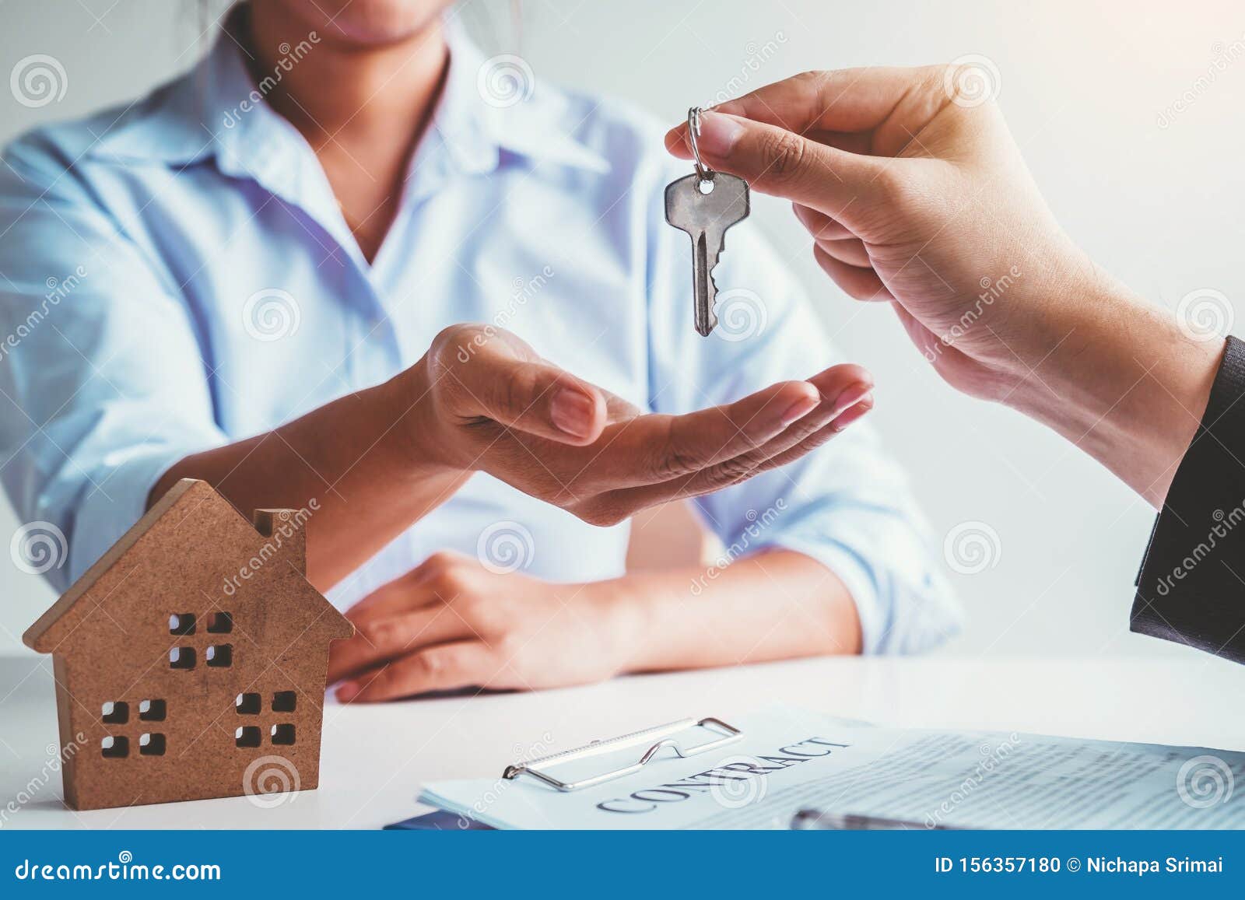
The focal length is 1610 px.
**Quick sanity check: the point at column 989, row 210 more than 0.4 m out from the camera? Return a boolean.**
true

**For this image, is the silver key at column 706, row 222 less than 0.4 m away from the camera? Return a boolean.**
false

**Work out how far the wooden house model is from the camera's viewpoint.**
~0.524 m

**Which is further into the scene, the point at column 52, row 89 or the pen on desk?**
the point at column 52, row 89

